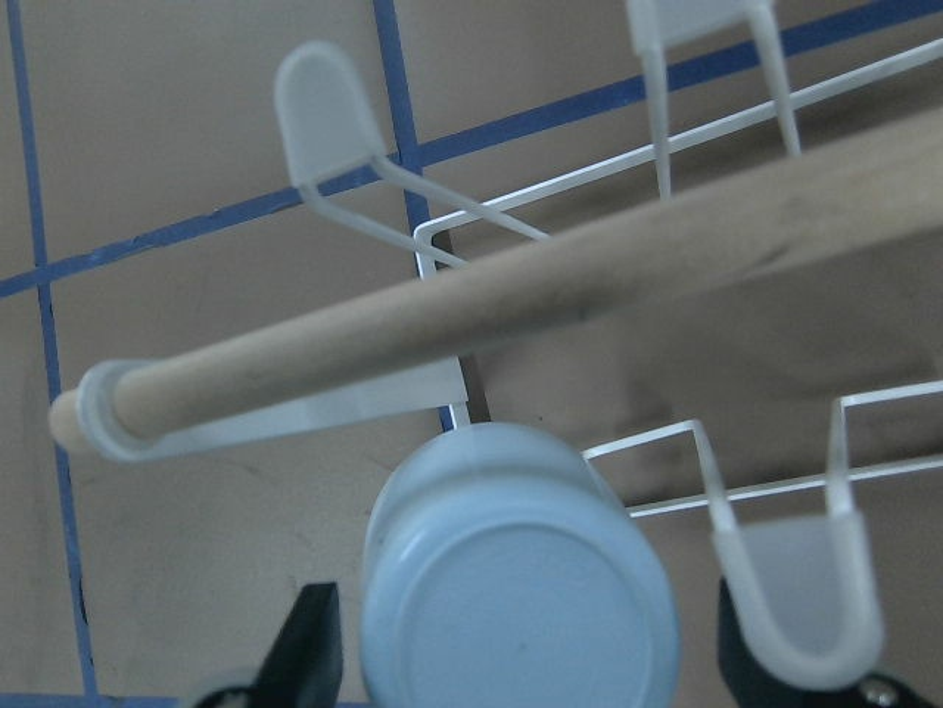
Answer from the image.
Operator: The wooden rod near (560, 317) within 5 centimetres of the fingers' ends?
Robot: no
